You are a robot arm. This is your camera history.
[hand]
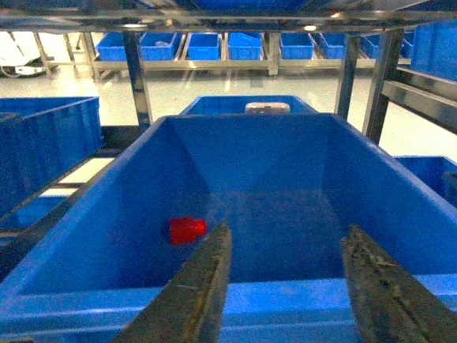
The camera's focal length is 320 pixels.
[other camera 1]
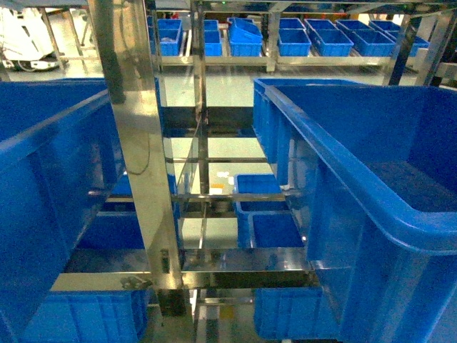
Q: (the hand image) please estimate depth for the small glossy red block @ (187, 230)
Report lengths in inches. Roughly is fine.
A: Around 20 inches.
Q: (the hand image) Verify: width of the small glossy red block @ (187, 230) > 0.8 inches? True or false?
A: True.
